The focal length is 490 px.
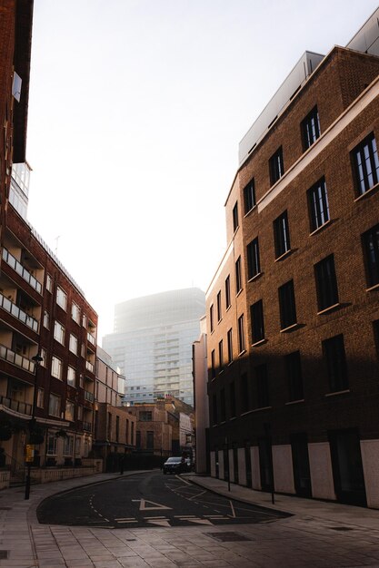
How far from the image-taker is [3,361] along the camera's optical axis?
31.9 m

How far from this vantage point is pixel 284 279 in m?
24.5

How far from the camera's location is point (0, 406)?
27859 millimetres

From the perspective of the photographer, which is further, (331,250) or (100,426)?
(100,426)

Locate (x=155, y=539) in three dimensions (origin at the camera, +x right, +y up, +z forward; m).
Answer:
(-0.76, -5.79, 11.07)

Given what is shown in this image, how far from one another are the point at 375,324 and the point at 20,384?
2766 cm

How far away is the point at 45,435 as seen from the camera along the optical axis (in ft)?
133

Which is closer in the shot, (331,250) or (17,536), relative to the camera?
(17,536)

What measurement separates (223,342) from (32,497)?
17.7 m

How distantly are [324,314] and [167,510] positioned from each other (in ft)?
32.9

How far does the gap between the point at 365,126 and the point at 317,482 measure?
14477 millimetres

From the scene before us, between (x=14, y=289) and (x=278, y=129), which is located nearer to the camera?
(x=278, y=129)

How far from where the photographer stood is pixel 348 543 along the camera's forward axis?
10680mm

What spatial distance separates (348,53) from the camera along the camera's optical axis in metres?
22.0

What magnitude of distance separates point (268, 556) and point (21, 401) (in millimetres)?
30399

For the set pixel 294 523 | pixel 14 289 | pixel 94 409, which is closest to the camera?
pixel 294 523

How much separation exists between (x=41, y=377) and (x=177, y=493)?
18494 millimetres

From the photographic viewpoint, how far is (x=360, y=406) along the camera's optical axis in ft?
59.1

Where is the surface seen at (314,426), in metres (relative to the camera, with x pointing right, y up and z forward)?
(5.32, -6.07, 20.72)

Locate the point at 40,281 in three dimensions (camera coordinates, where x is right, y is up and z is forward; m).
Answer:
(-12.37, 0.19, 40.56)

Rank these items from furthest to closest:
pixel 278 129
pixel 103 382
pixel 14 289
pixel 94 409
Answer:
pixel 103 382 → pixel 94 409 → pixel 14 289 → pixel 278 129

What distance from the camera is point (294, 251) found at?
77.8ft

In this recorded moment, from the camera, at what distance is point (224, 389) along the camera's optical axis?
3603 centimetres
